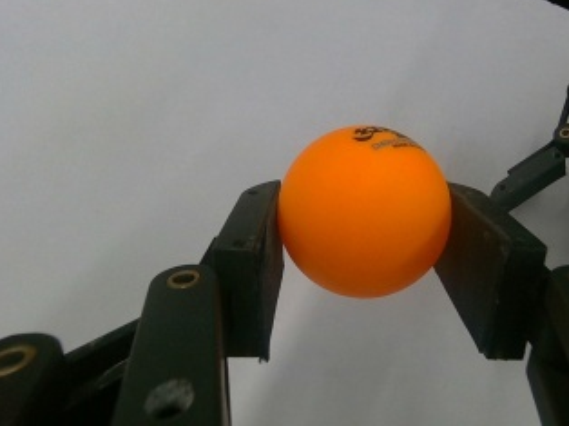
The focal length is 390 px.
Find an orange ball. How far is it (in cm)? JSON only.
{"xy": [365, 211], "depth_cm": 8.0}
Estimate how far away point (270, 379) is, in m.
0.16
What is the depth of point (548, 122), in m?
0.26
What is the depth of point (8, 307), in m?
0.16
